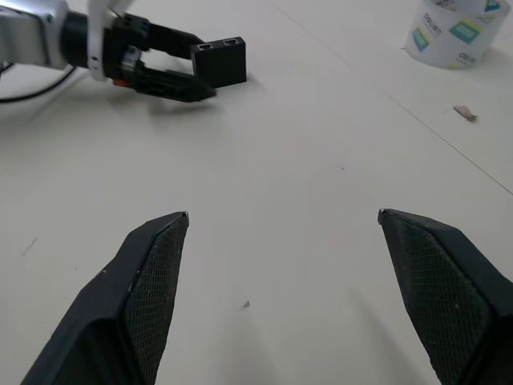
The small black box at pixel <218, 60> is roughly 51 millimetres across.
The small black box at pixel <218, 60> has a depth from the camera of 300 millimetres.
